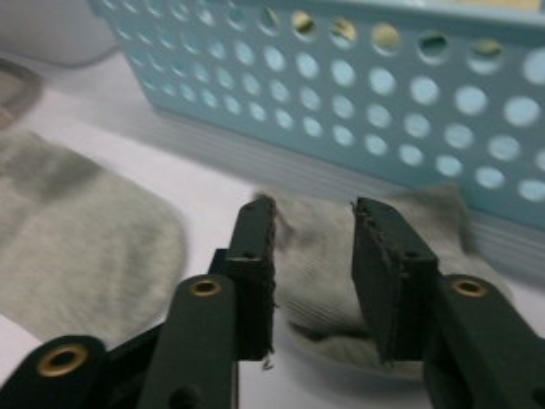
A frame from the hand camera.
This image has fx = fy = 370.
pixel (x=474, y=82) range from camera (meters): 0.113
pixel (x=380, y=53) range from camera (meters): 0.123
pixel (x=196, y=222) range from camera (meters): 0.170
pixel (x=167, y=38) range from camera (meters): 0.175
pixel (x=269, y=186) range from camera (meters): 0.178
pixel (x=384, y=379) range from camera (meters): 0.105
